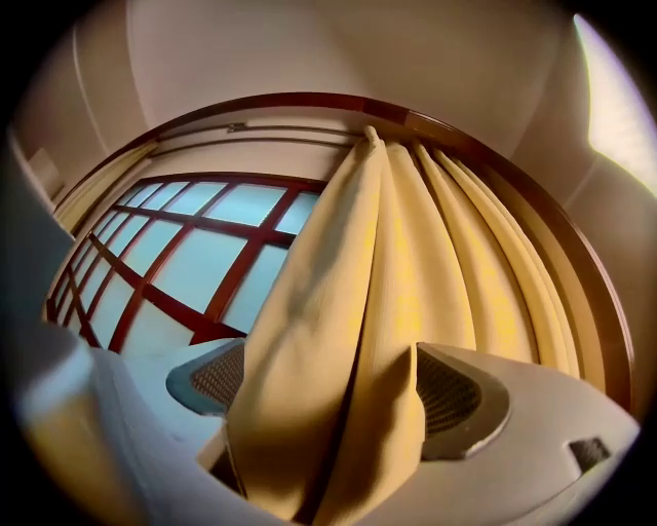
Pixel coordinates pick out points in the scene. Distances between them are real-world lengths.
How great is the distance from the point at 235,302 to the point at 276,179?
0.50 metres

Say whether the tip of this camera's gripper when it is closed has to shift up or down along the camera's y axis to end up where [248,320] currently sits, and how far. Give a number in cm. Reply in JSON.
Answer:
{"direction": "down", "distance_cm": 5.5}

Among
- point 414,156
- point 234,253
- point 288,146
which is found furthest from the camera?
point 288,146

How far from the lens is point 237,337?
249 millimetres

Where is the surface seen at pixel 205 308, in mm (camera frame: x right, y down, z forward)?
(-267, 94, 270)

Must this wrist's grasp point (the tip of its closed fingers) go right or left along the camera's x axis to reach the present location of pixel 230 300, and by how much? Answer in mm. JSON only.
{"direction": "left", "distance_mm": 205}

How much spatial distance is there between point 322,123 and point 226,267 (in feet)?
2.72

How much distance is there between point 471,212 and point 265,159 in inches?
33.31

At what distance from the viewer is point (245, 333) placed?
0.844 feet

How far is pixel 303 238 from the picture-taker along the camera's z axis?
15.9 cm

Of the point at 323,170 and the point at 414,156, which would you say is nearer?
the point at 414,156

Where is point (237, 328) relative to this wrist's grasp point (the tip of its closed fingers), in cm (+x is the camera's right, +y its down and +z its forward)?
(-17.4, 7.0, 15.4)

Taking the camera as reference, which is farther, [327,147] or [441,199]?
[327,147]

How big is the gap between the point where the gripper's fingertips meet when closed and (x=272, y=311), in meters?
0.05

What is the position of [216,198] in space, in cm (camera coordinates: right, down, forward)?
(-43.3, -24.8, 47.9)

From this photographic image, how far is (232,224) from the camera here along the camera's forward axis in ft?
1.35

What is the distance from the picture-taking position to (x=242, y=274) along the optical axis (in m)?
0.33

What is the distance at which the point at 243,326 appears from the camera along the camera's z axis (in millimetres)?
265

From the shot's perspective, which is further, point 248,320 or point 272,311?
point 248,320

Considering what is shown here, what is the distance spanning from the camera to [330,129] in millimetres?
675

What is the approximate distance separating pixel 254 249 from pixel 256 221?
0.355 ft

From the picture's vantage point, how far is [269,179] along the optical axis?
1.829ft

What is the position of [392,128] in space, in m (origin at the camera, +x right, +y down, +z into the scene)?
(0.264, -0.584, 0.514)

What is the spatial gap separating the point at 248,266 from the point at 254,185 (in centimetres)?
39.6

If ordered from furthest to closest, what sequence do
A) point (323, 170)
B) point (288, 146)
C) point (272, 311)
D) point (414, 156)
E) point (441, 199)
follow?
1. point (288, 146)
2. point (323, 170)
3. point (414, 156)
4. point (441, 199)
5. point (272, 311)

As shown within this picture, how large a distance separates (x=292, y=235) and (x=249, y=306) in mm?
206

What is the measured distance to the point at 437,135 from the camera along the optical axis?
1.452 feet
